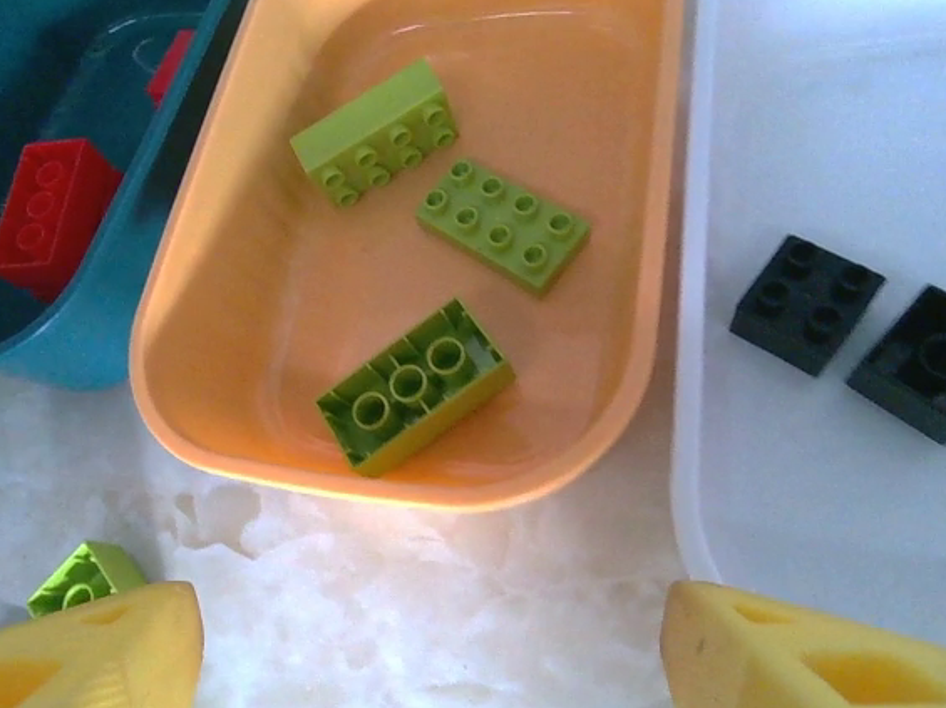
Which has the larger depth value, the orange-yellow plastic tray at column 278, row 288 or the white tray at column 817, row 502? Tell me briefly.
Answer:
The orange-yellow plastic tray is the more distant one.
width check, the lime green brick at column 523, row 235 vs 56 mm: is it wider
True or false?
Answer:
False.
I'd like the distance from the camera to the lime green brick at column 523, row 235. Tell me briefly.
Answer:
248 mm, roughly.
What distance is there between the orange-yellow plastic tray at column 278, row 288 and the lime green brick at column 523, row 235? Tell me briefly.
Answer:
Estimated: 103 mm.
